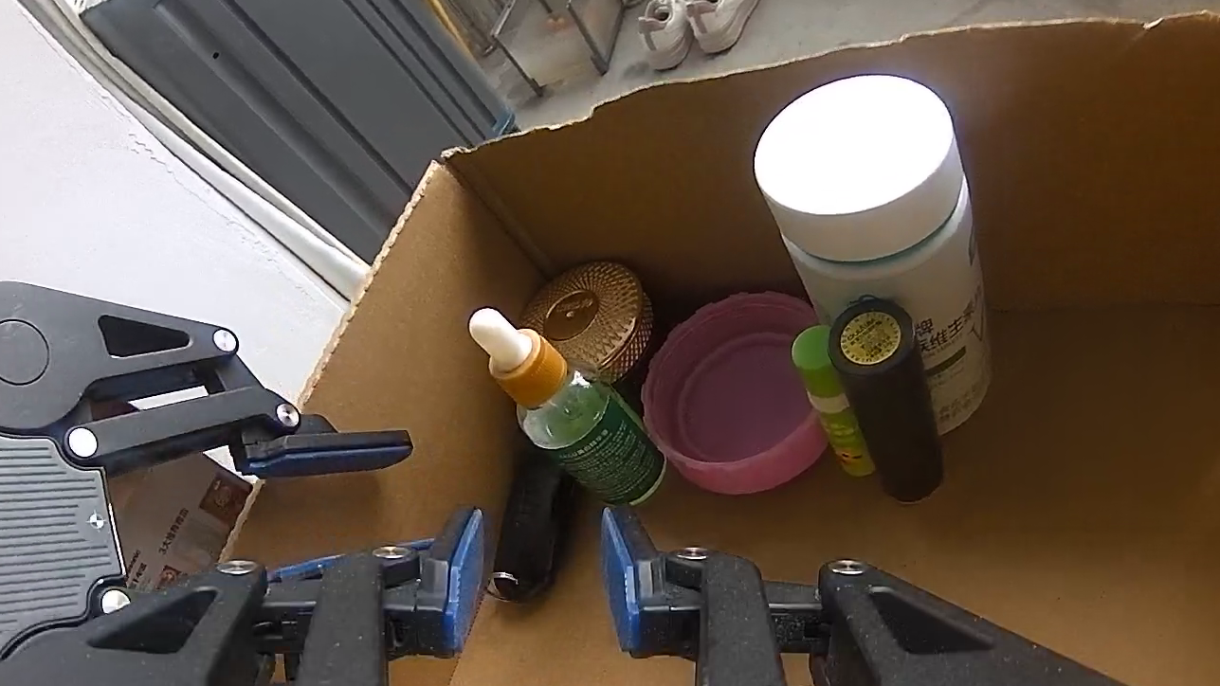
Query: Teleop here, how wide is the bottle @ (572, 418) so I can set the jaws? Report lengths in inches. No need to be exact.
Result: About 1 in across.
Query: Which is the closer of the two, the bottle @ (572, 418) or the tall white-lidded jar?
Result: The tall white-lidded jar is nearer.
Query: For this image, determine the depth of the box @ (1114, 512). Report lengths in inches. No need to be exact.
Result: I'd estimate 6 in.
Query: What is the true 3D distance from the tall white-lidded jar @ (856, 166) to the box @ (1114, 512)? Report lengths in inches. No need to be exact.
Result: Best guess: 5 in.
